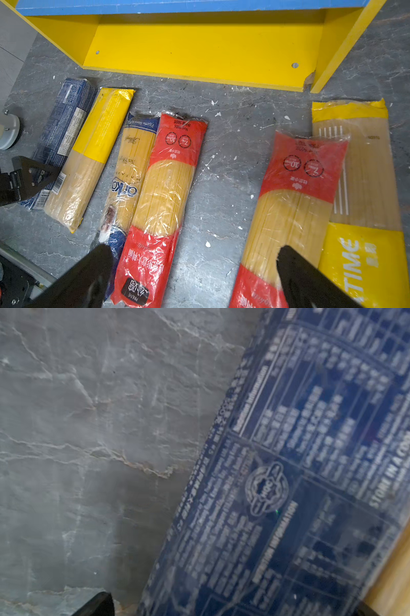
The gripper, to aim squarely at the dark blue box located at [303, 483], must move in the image up.
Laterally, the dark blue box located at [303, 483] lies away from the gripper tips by 2.2 centimetres right.
